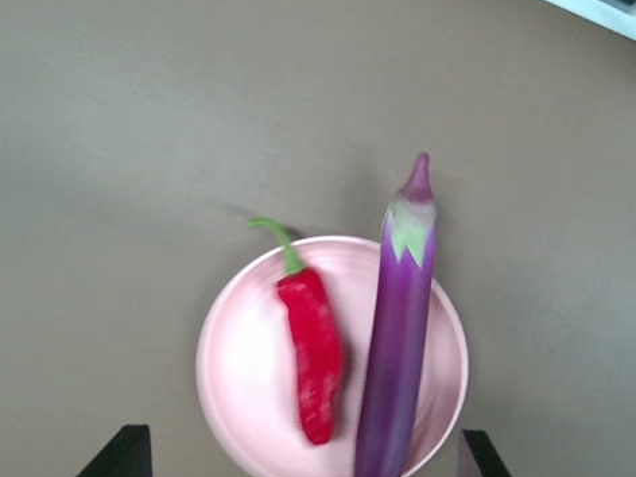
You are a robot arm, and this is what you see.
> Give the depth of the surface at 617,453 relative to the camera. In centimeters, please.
39.1
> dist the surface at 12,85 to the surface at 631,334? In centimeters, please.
51.6
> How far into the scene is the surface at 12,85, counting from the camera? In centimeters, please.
41.6
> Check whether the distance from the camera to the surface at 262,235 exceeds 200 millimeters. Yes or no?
yes
